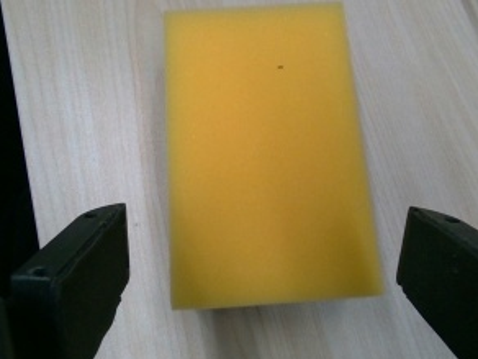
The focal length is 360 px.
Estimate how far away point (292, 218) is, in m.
0.121
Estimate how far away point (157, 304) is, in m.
0.149
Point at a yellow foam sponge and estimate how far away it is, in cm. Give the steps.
Position in the image: (274, 233)
Edges: (169, 161), (361, 150)
Apparent span = √((361 - 169)² + (161 - 150)²) = 192 px
Real span ≈ 6.8 cm
Distance = focal length × real span / apparent span = 360 × 6.8 / 192 = 12.8 cm
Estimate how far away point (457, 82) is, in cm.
16.7
